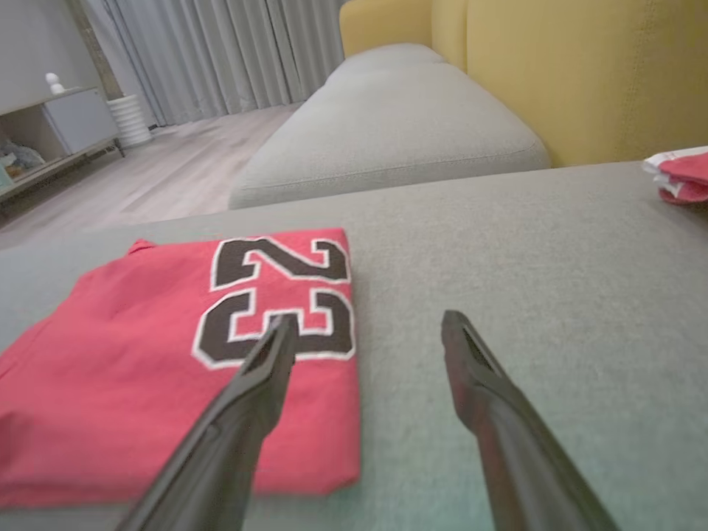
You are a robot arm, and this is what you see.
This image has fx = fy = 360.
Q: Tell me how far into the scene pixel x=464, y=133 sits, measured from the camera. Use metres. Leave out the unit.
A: 0.601
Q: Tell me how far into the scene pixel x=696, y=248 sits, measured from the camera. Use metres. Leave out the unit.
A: 0.220
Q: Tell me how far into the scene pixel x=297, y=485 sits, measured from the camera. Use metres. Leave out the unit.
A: 0.131
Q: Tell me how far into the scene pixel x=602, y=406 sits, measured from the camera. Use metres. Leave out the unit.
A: 0.146
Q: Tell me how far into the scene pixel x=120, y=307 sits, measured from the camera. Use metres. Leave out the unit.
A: 0.214
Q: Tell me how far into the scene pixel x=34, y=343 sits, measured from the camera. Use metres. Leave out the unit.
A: 0.211
